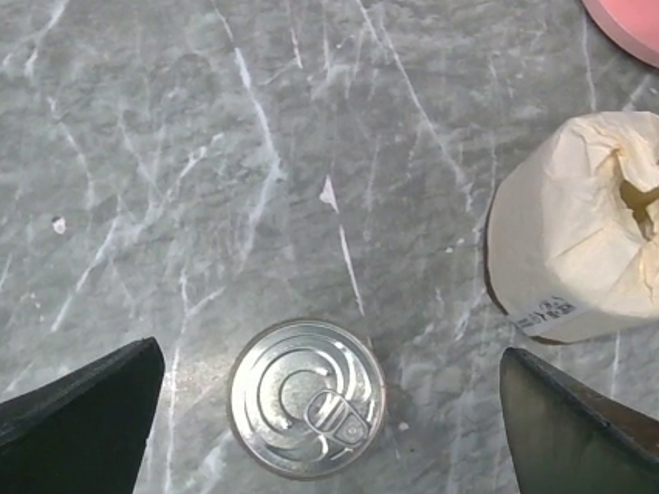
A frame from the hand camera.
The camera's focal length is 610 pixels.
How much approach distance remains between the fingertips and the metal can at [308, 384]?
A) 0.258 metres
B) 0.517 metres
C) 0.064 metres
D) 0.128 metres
C
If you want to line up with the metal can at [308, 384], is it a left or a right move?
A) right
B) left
B
